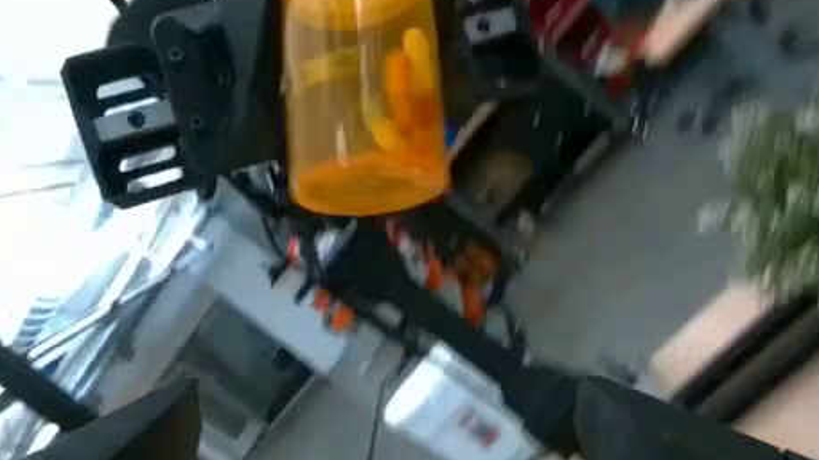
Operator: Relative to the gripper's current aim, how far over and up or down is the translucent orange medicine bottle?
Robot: Left 0.1 inches, then up 2.3 inches
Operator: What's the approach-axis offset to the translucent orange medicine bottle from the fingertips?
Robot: 2.0 inches
